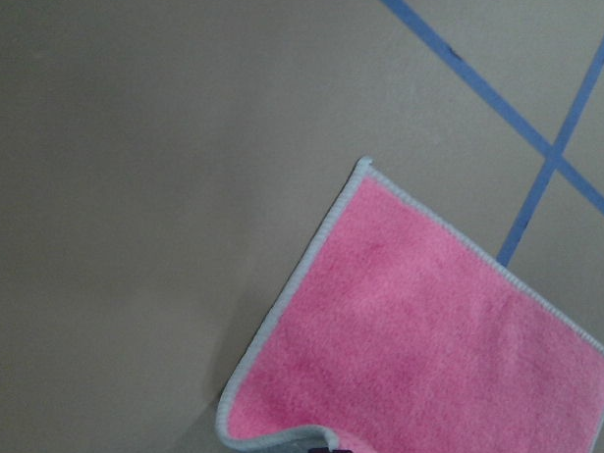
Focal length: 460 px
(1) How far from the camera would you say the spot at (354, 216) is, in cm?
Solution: 24.7 cm.
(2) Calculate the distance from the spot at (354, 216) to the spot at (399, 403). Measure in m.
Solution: 0.105 m.
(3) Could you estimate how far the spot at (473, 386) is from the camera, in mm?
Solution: 269 mm.
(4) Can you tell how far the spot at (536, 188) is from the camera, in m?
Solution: 0.294 m.
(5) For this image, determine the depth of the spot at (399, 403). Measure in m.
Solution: 0.249 m.
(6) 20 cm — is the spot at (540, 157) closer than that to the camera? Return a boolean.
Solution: False
